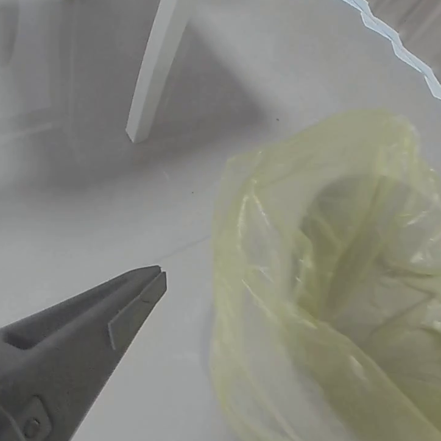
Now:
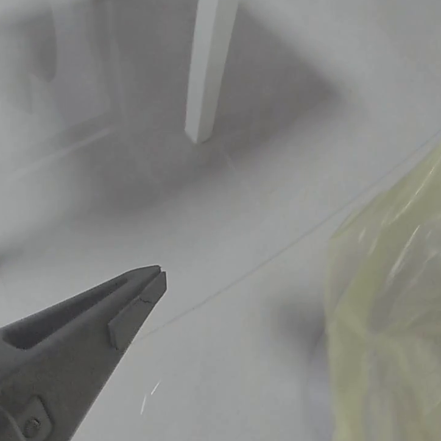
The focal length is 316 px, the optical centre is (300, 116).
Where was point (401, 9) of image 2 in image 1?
[341, 53]
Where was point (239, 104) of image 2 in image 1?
[176, 115]
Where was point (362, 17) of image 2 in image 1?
[303, 56]
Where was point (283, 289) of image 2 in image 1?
[191, 276]
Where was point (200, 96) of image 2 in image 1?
[143, 101]
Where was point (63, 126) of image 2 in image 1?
[20, 109]
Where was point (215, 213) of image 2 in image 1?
[141, 204]
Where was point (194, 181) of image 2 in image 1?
[127, 174]
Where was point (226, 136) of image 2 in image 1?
[161, 141]
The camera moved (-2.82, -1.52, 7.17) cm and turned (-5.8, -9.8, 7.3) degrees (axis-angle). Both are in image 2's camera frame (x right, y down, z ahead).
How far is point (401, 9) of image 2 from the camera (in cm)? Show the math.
Same point in image 1: (341, 53)
Lens distortion: too large to triangulate
Depth by eye ≈ 88.4 cm
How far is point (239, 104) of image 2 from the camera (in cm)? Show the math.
Same point in image 1: (176, 115)
Lens distortion: too large to triangulate
Depth by eye ≈ 45.3 cm
